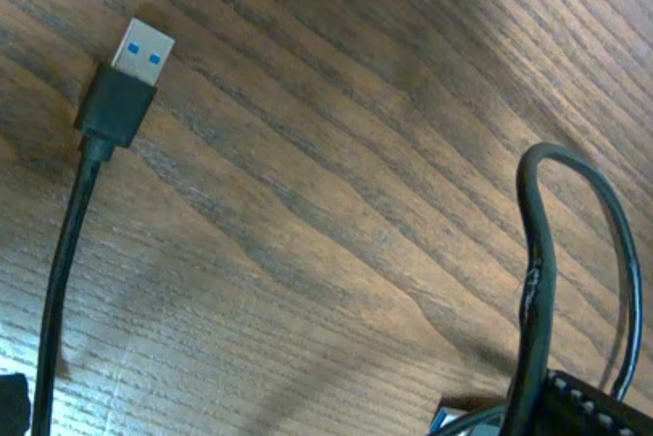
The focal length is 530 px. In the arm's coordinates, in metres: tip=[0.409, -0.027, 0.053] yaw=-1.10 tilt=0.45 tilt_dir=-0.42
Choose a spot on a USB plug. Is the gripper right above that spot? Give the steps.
USB plug: pixel (118, 99)
Where the gripper would land: (192, 295)
Gap right in the picture ≈ -0.020 m
Gap up in the picture ≈ 0.055 m
Picture right, in the arm's axes = (cos(yaw), sin(yaw)) = (cos(-1.10), sin(-1.10)) = (0.454, -0.891)
Picture up, in the arm's axes = (-sin(yaw), cos(yaw)) = (0.891, 0.454)
Move = gap right × picture right + gap up × picture up = -0.020 × (0.454, -0.891) + 0.055 × (0.891, 0.454) = (0.040, 0.043) m
Target = tip + move = (0.409, -0.027) + (0.040, 0.043) = (0.449, 0.016) m
Distance to move = √(0.040² + 0.043²) = 0.059 m
Lined up (within 0.02 m)? 0.059 ≥ 0.02, so no
